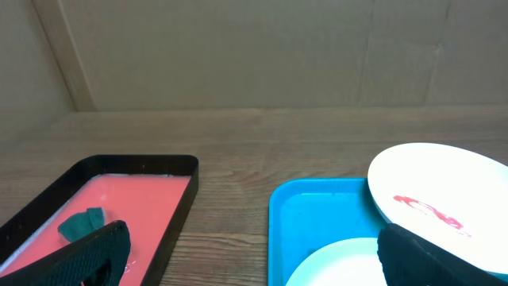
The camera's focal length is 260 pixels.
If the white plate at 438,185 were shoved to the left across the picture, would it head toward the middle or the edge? the middle
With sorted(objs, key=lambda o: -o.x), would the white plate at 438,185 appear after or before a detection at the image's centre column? before
